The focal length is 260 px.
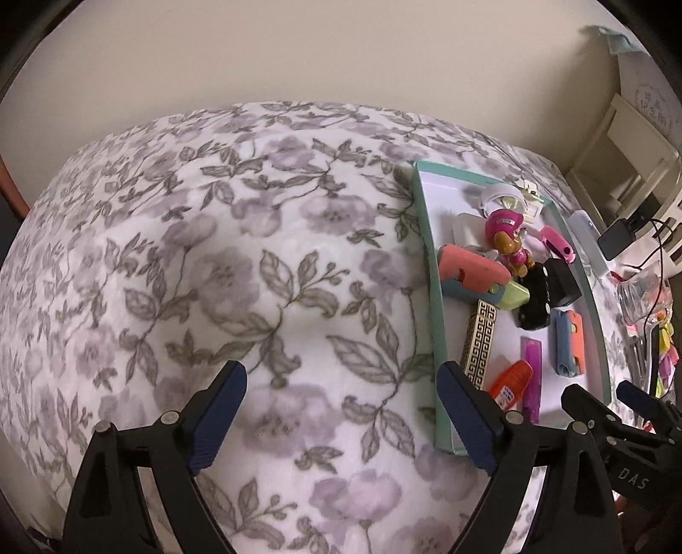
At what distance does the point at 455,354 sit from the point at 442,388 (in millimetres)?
105

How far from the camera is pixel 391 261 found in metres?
0.236

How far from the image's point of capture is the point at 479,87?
1.065ft

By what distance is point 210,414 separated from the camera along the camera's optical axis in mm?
75

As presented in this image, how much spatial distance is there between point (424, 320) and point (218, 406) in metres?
0.176

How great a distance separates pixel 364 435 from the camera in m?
0.170

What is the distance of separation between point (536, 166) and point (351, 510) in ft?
1.992

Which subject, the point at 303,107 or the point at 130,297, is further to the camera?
the point at 303,107

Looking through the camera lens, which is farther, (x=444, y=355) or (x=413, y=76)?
(x=413, y=76)

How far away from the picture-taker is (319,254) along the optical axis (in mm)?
234

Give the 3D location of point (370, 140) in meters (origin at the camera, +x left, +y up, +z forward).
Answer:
(-0.043, 0.211, 0.319)

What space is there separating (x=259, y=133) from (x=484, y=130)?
43.3cm

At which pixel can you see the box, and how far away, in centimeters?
(426,239), 22.5 centimeters

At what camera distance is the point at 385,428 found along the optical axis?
173mm

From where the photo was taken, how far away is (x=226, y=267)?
8.75 inches

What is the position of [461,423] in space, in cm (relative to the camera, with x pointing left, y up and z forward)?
(-4.7, -5.0, 8.4)

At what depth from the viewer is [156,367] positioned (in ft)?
0.576

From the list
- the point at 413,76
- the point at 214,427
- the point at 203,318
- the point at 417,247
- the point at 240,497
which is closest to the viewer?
the point at 214,427
